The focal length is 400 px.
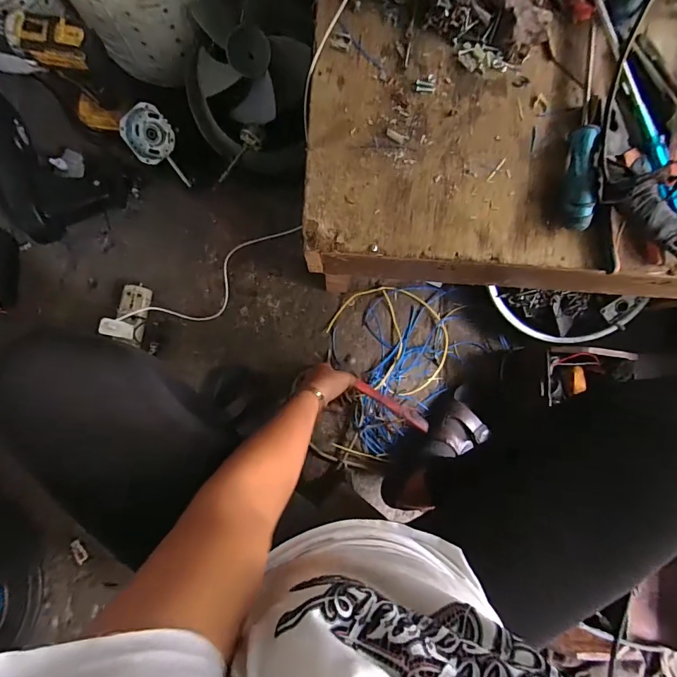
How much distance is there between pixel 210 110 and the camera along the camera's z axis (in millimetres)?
672

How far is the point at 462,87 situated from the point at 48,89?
0.776 metres

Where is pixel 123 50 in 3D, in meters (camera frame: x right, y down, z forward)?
(-0.351, -0.469, 0.652)

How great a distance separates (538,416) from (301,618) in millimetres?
553

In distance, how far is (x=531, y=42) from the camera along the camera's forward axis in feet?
1.477

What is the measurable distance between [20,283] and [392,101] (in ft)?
2.428

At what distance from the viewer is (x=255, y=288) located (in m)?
0.768

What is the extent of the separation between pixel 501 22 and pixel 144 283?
0.678 m

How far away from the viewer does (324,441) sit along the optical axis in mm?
745

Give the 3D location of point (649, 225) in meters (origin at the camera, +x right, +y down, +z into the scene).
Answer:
(0.317, -0.115, 0.407)

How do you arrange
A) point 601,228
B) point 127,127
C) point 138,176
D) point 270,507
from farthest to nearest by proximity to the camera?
point 138,176 > point 127,127 > point 601,228 > point 270,507

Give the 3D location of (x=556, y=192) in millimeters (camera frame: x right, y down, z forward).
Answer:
(244, -163, 447)

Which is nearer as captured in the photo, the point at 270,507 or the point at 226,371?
the point at 270,507

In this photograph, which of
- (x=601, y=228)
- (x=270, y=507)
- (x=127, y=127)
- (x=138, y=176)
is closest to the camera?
(x=270, y=507)

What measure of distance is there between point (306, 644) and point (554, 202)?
46.9 centimetres

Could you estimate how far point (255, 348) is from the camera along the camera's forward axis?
2.480 ft

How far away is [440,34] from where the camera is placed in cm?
45.4

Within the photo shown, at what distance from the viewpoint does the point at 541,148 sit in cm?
45.0

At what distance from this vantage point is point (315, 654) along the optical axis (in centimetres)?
20.7

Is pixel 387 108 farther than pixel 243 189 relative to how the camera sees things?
No

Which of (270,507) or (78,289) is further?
(78,289)

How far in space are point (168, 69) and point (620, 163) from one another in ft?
2.312

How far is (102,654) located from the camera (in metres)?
0.186
